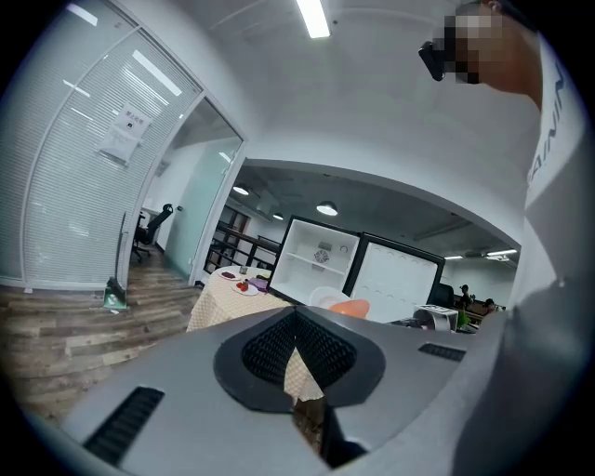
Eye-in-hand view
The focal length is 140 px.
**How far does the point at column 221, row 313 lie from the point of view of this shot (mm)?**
452 millimeters.

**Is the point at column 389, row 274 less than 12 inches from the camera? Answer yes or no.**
No.

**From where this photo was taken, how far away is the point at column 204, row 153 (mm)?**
1984 millimeters.

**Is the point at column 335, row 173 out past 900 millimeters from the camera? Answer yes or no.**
Yes.

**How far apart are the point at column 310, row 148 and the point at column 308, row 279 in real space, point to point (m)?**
1.668 meters.

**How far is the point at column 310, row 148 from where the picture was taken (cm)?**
167.2 centimeters.

